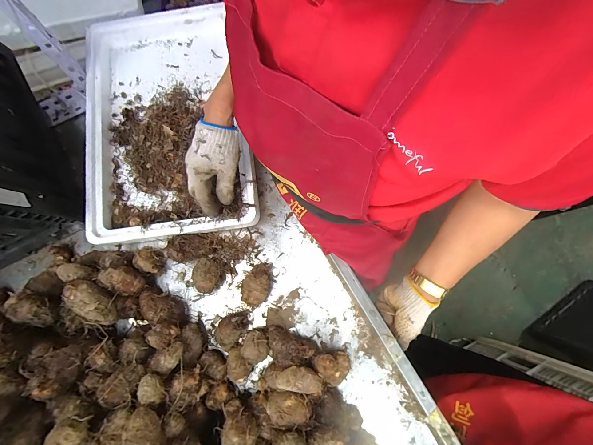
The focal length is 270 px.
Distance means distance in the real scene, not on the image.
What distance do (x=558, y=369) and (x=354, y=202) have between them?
0.980 m

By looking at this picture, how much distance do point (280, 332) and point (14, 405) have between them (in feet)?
1.098

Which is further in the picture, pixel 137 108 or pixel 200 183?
pixel 137 108

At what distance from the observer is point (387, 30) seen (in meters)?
0.160

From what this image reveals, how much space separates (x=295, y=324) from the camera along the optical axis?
0.457m

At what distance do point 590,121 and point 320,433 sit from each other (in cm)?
42.2

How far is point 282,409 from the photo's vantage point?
0.368 m

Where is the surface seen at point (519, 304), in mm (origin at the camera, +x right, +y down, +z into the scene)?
(1008, 371, 1202)

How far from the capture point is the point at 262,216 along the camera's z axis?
50.2 cm

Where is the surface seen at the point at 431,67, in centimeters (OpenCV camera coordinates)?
(8.0, -9.2, 15.8)

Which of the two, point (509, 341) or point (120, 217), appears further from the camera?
point (509, 341)

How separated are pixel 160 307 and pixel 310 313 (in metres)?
0.249

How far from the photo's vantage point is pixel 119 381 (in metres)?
0.353

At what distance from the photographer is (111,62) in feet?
1.747

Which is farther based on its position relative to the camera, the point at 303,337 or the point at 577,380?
the point at 577,380

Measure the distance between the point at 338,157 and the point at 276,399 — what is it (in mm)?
345

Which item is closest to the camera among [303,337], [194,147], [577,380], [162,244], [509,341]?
[194,147]

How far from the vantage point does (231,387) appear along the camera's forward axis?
428mm

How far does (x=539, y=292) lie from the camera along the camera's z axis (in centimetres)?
121.7

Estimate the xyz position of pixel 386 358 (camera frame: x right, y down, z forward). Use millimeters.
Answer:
(147, 221, 433)

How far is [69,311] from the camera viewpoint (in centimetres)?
39.8

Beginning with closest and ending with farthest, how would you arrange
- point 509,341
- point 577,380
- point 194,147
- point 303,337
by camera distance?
1. point 194,147
2. point 303,337
3. point 577,380
4. point 509,341

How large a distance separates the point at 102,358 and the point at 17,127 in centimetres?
41.0
